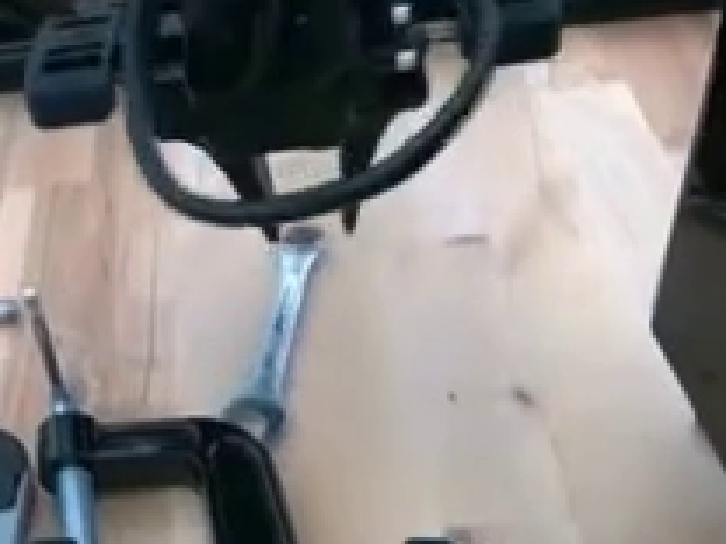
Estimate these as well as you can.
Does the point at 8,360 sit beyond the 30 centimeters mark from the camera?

yes

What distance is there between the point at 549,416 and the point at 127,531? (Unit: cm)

about 15.6 centimeters

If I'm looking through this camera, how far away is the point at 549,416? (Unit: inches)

about 16.6 inches

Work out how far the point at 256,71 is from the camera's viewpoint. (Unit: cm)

about 34.2 centimeters

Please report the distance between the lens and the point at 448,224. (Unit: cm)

about 51.2 centimeters

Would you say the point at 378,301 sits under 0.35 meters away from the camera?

no

